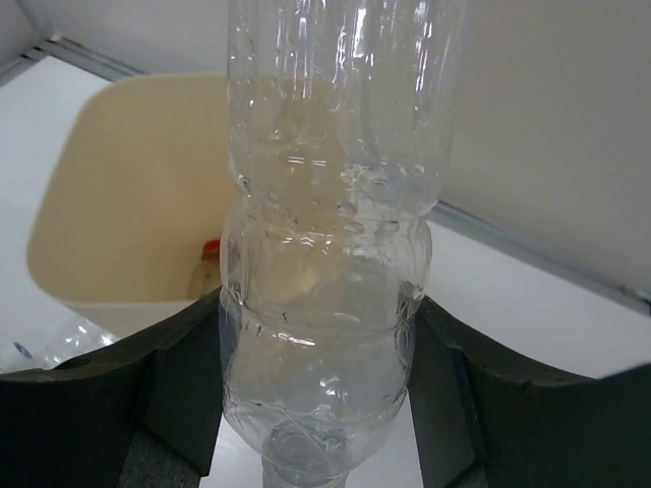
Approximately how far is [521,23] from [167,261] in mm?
433

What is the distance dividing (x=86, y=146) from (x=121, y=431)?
29.1 cm

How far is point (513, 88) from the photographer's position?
0.422 m

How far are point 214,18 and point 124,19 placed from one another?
0.208m

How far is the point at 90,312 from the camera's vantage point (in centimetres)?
23.5

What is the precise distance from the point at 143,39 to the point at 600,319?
2.674 feet

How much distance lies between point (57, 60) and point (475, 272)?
827 millimetres

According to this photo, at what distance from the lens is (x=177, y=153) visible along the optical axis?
0.372 meters

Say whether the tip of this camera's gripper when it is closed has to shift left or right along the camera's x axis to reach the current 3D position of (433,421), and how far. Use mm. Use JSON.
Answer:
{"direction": "right", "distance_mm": 30}

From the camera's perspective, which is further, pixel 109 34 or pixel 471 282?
pixel 109 34

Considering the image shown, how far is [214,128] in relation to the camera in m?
0.363

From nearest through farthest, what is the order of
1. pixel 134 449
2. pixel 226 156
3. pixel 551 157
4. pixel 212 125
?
pixel 134 449 → pixel 212 125 → pixel 226 156 → pixel 551 157

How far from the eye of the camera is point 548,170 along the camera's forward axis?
47.6 centimetres

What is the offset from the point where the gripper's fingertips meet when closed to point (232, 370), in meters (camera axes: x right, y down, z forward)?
(-0.025, 0.020, -0.029)

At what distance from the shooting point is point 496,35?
0.389m

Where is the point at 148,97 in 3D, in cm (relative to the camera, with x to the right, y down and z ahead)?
(-15.4, -11.9, 32.7)

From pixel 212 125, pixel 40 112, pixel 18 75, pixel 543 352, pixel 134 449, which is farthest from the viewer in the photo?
pixel 18 75

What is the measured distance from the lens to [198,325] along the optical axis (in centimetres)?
10.4

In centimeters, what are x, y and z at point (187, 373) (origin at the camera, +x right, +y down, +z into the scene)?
(-3.6, 3.2, 9.6)

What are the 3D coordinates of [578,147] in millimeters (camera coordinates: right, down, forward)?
(269, -103, 437)

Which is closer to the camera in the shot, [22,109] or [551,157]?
[551,157]

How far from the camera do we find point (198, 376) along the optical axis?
105mm

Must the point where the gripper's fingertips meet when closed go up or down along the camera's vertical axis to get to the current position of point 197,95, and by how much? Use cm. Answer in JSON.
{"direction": "up", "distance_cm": 14.3}

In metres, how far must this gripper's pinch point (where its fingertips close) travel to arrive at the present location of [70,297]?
0.186

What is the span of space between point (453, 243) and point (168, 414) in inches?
20.65

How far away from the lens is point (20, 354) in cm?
45.7
